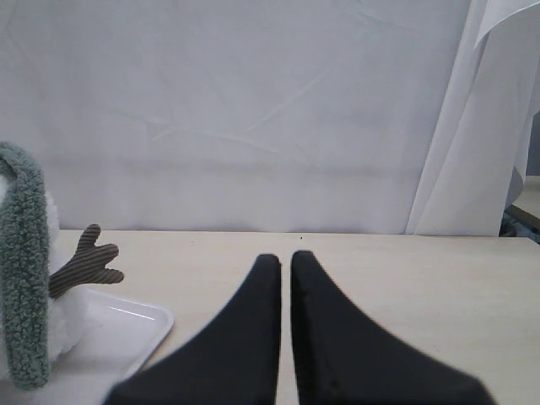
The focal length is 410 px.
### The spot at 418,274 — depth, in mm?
About 643mm.

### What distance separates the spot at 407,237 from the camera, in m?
Roughly 0.775m from the viewpoint.

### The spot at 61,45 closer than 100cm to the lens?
Yes.

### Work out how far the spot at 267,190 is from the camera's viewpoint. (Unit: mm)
The spot at 267,190 sits about 721mm away.

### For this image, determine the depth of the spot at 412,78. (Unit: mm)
Roughly 676mm from the viewpoint.

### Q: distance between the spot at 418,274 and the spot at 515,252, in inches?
Somewhere around 9.4in.

